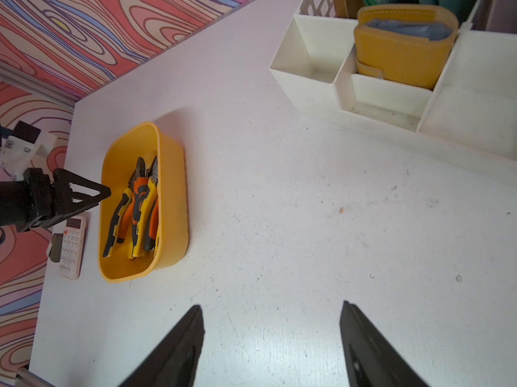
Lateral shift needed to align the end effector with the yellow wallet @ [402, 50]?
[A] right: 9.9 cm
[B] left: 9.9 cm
[A] right: 9.9 cm
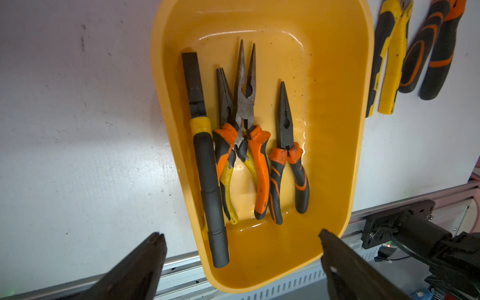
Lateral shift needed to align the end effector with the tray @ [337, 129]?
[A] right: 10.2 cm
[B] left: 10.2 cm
[A] right: 10.2 cm
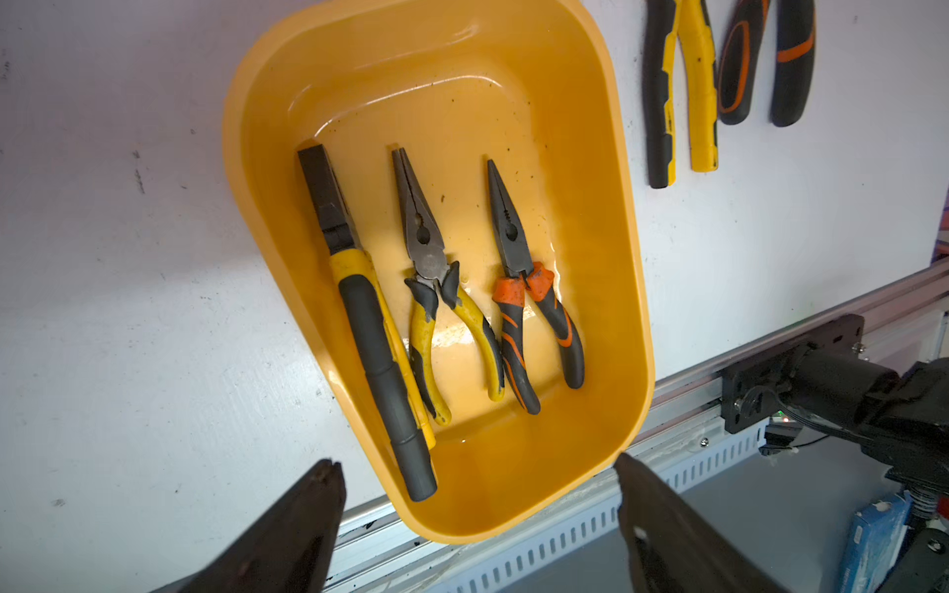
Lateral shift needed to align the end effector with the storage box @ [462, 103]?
left: 0.7 cm
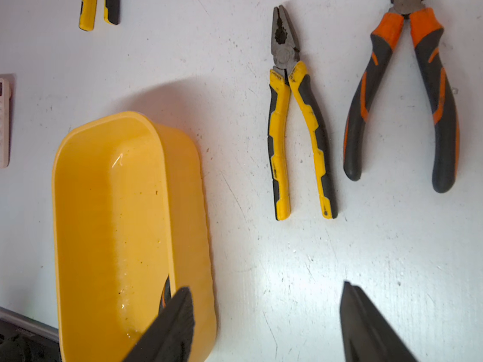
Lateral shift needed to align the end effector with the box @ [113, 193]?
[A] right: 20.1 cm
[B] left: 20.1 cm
[B] left: 20.1 cm
